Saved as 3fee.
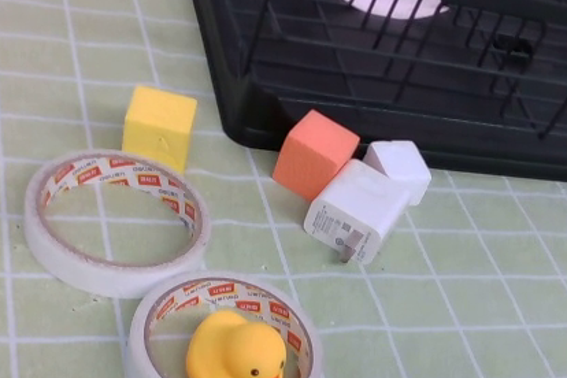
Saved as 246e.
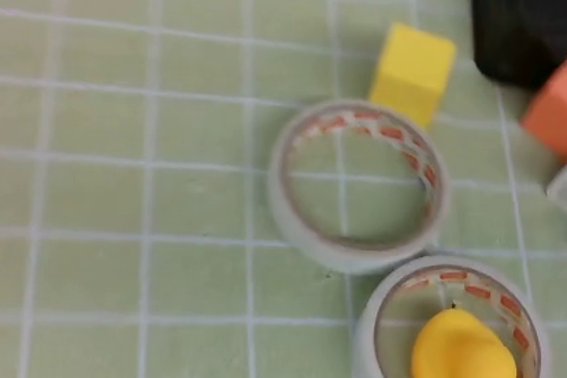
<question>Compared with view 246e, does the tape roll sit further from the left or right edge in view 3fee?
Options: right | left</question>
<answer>right</answer>
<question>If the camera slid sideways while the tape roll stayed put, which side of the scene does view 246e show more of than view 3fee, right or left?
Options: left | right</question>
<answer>left</answer>
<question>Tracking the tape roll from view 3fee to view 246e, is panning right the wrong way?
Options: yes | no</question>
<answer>no</answer>
